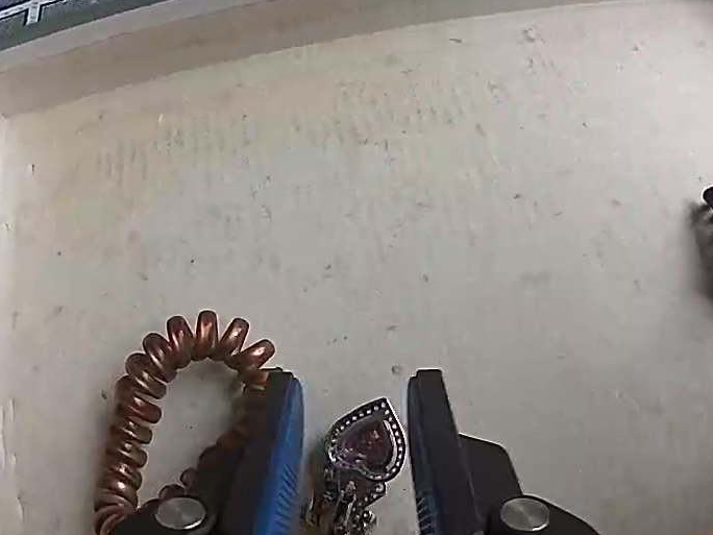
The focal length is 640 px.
Input: Jaw opening for the heart brooch?
Output: 16 mm
Input: How far off is the heart brooch from whoever took this picture?
Output: 135 mm
